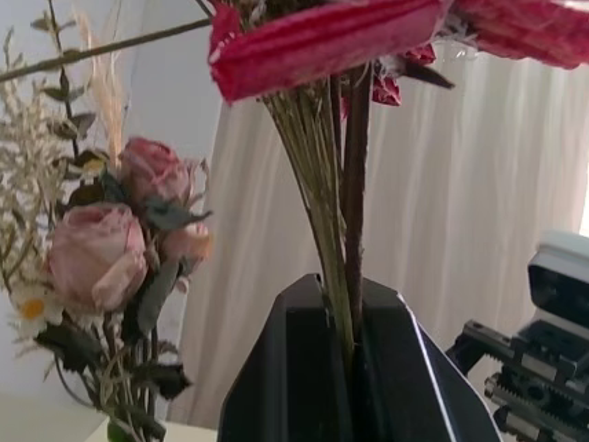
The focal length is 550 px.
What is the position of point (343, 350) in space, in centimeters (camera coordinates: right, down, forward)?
(0.6, 1.7, 7.0)

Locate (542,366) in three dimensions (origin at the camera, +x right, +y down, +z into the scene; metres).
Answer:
(0.131, 0.078, 0.285)

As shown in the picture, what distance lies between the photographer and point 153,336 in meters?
0.23

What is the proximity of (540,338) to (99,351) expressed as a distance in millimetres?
233

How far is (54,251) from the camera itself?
0.630 ft

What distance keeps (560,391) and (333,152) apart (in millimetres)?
267

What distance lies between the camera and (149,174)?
0.23 m

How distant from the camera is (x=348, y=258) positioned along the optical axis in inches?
2.77

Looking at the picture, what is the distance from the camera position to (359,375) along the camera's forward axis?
67 millimetres

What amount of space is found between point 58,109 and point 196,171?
0.225 feet

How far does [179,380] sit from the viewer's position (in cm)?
20.5

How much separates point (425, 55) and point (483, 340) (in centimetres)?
25.7

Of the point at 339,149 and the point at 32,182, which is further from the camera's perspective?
the point at 32,182

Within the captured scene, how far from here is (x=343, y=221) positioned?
0.225 feet

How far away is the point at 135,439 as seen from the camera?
0.24 m

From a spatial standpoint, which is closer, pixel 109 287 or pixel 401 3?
pixel 401 3

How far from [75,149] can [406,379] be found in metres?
0.21

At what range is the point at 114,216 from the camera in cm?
20.2

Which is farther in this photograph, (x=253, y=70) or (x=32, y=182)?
(x=32, y=182)

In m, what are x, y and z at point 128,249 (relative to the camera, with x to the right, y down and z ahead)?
(-0.062, 0.011, 0.200)

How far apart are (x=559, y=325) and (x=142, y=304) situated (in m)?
0.24
